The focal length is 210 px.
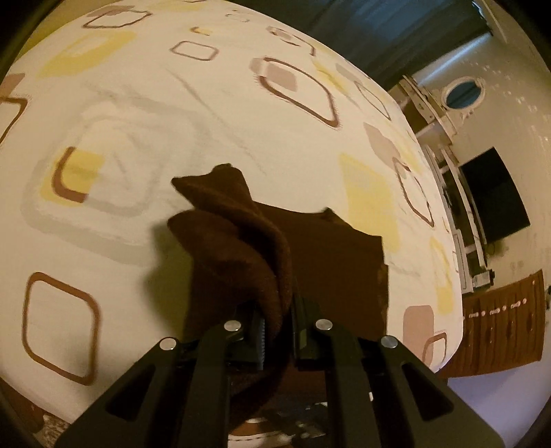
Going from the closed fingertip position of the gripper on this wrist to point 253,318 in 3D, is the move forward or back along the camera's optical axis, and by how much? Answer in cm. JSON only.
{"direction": "back", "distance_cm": 4.5}

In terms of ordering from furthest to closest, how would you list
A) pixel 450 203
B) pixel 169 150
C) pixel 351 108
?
pixel 450 203, pixel 351 108, pixel 169 150

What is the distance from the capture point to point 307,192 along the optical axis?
30.5 centimetres

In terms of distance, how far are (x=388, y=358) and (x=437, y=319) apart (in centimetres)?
57.3

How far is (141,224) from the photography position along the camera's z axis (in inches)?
6.92

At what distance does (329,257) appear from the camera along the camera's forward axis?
0.273 meters

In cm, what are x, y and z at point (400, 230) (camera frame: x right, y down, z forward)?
(28.1, -0.4, 42.4)

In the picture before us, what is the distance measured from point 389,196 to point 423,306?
27.6 cm

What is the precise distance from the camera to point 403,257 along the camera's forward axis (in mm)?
393

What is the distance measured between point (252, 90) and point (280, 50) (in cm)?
36.8

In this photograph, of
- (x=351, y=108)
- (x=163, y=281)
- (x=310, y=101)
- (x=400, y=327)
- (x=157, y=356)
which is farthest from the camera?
(x=351, y=108)

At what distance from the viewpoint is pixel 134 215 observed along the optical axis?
0.572 feet

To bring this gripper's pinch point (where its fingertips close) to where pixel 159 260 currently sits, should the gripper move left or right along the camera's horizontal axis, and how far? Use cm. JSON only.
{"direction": "left", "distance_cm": 11.0}

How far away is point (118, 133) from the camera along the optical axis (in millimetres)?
186

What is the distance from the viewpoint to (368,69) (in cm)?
192.3

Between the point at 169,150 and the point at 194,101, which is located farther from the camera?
the point at 194,101

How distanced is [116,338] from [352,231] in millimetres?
329

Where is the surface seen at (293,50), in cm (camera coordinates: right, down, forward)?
(5.9, -66.3, 56.0)

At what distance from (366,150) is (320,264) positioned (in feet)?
1.220

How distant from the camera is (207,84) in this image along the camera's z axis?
285 mm

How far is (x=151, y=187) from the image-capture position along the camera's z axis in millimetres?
192

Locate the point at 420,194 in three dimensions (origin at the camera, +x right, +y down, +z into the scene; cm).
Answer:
(49.0, -12.8, 59.6)

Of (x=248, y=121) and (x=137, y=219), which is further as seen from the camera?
(x=248, y=121)

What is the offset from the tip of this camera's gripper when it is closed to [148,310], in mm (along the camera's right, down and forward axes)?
(-115, 36, 23)

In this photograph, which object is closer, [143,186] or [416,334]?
[143,186]

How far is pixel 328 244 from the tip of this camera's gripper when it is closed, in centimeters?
16.4

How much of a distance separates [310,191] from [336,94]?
46.2 cm
